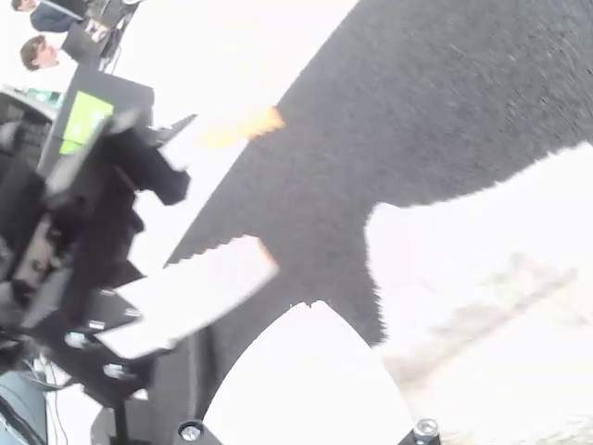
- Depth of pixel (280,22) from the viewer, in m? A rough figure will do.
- 0.42 m
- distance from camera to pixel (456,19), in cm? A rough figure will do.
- 23 cm
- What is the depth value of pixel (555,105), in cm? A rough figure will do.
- 17 cm
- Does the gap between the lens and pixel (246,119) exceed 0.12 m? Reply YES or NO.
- YES
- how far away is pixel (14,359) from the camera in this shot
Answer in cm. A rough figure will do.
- 25 cm
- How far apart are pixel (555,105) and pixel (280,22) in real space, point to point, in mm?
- 305 mm
